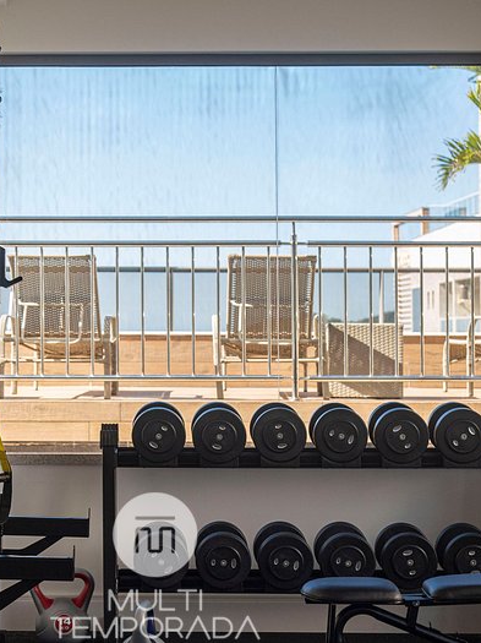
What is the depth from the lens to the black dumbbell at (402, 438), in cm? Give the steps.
Edges: (398, 402), (398, 466)
Real size parallel to the image plane ≈ 24.1 cm
Apparent size = 466 − 402 = 64 px
Focal length ≈ 840 px
Depth = focal length × real size / apparent size = 840 × 24.1 / 64 = 316.3 cm
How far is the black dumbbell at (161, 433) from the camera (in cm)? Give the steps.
Edges: (158, 401), (158, 465)
Real size parallel to the image plane ≈ 24.1 cm
Apparent size = 465 − 401 = 64 px
Depth = focal length × real size / apparent size = 840 × 24.1 / 64 = 316.3 cm
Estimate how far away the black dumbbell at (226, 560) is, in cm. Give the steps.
Edges: (223, 521), (223, 591)
Real size parallel to the image plane ≈ 26.2 cm
Apparent size = 591 − 521 = 70 px
Depth = focal length × real size / apparent size = 840 × 26.2 / 70 = 314.4 cm
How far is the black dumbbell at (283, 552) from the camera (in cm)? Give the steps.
Edges: (282, 521), (282, 592)
Real size parallel to the image plane ≈ 26.4 cm
Apparent size = 592 − 521 = 71 px
Depth = focal length × real size / apparent size = 840 × 26.4 / 71 = 312.3 cm
